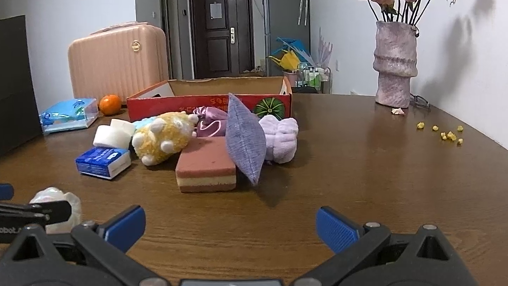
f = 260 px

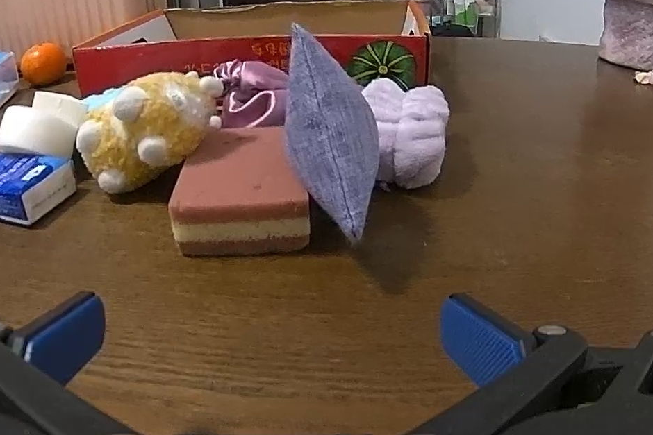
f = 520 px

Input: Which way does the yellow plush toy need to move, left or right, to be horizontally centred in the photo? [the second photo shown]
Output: right
